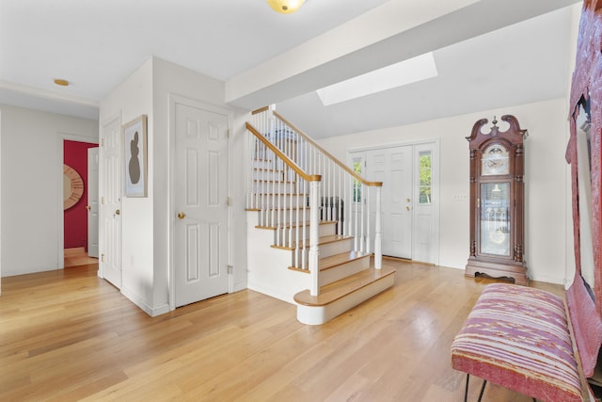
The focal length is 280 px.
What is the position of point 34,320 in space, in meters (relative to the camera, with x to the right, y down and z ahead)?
(-2.33, 1.04, 2.48)

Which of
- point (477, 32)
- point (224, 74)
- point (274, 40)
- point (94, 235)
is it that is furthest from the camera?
point (94, 235)

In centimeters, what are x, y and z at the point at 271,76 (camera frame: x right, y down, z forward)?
(-28, -115, 265)

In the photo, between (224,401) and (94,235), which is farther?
(94,235)

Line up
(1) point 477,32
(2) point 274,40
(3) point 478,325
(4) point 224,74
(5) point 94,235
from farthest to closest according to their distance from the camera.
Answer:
1. (5) point 94,235
2. (4) point 224,74
3. (2) point 274,40
4. (1) point 477,32
5. (3) point 478,325

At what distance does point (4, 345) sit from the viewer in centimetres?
207

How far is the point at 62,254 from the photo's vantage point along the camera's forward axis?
4312mm

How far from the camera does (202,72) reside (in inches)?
115

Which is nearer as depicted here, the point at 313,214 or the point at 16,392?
the point at 16,392

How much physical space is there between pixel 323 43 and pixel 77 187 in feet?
19.0

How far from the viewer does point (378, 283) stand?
10.4 ft

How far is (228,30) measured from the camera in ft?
7.33

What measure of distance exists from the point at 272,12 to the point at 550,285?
4.26 meters

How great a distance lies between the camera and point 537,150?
12.1 ft

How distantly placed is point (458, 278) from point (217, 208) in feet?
10.5

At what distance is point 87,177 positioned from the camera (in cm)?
543

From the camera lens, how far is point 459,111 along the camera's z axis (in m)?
4.17

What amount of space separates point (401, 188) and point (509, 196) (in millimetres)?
1573

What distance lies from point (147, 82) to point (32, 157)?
2.76 m

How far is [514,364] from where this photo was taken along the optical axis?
1.13 meters

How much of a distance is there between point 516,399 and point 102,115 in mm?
4860

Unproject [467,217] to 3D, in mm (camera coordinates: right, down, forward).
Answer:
(2431, 248, 4168)

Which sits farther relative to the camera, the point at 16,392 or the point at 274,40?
the point at 274,40
